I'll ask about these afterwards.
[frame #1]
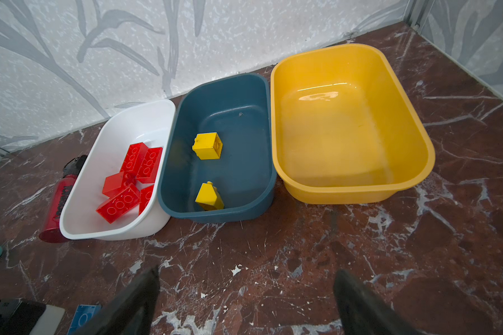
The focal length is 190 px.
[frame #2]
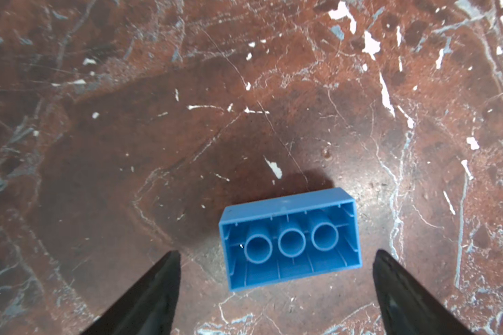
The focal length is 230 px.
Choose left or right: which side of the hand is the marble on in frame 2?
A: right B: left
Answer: B
